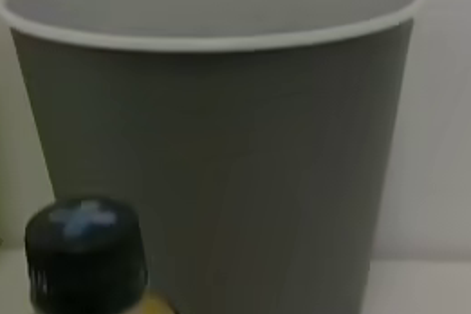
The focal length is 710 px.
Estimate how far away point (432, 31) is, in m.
0.46
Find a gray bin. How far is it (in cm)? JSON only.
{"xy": [255, 139], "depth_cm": 29.0}
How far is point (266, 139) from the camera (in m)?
0.29
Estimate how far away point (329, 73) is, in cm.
28.7
